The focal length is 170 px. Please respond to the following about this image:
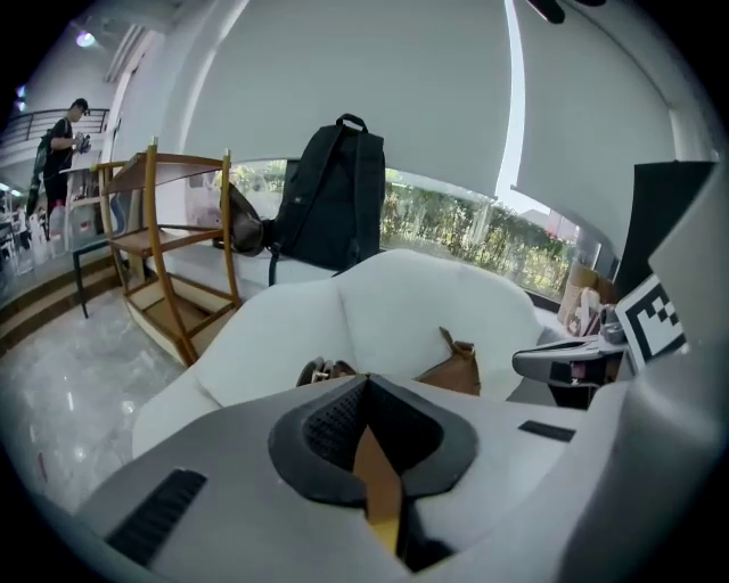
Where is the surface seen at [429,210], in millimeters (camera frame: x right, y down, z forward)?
(420, -526, 1037)

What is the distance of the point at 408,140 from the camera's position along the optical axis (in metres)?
0.48

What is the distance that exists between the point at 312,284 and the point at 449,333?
254mm

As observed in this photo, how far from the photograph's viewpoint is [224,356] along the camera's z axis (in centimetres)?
18.1

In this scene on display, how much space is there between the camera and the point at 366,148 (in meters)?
0.44

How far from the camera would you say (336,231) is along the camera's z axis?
47.6 cm

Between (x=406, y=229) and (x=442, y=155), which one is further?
(x=406, y=229)

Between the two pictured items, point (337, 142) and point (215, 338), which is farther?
point (337, 142)

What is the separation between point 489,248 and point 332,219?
1.13m

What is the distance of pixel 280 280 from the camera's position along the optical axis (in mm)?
508

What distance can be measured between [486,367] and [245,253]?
0.70 m

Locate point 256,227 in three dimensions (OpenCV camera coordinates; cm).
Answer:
(-34.5, -19.7, 47.2)

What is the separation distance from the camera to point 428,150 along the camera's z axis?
48.7 centimetres

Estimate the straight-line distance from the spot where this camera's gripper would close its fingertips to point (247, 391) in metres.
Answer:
0.18

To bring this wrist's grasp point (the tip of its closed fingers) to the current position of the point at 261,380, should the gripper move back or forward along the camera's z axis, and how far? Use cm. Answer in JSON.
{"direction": "forward", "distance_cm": 7.5}

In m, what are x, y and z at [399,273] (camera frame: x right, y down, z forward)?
(0.060, -0.029, 0.307)

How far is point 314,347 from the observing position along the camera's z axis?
9.19 inches

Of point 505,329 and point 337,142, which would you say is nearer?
point 505,329

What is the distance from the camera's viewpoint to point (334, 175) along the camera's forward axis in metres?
0.48

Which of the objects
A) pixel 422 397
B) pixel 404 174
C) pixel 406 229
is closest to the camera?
pixel 422 397

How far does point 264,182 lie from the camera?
2.025 ft

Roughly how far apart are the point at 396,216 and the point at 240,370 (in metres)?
1.01

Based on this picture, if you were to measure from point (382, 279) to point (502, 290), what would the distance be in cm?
25.4

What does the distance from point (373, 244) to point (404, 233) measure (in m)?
0.61

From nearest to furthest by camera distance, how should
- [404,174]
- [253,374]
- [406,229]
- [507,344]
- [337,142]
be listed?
[253,374], [507,344], [337,142], [404,174], [406,229]

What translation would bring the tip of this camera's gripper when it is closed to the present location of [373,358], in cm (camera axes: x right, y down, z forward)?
(0.4, 6.2, 16.8)

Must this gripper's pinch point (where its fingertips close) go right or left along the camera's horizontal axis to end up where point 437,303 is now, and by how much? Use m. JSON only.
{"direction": "right", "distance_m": 0.121}
